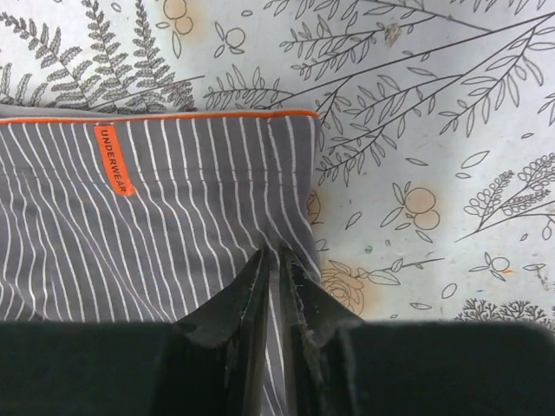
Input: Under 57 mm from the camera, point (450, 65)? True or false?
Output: False
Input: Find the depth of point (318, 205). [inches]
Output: Maybe 5.6 in.
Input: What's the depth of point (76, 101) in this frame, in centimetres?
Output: Somewhere near 15.3 cm.
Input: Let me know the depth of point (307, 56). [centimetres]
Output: Roughly 12.6 cm from the viewpoint.
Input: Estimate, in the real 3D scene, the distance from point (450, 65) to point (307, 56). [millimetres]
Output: Around 45 mm, point to point.
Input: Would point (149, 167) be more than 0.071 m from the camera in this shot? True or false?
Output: True
